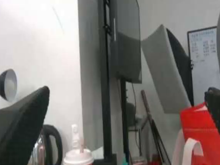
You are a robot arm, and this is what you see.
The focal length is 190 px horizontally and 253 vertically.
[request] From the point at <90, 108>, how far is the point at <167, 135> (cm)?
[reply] 252.1cm
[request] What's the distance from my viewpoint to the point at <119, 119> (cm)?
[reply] 162.3cm
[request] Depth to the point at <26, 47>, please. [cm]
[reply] 108.6cm
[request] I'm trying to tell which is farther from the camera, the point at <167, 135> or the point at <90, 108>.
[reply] The point at <167, 135>
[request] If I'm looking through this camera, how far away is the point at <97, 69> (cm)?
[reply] 120.8cm
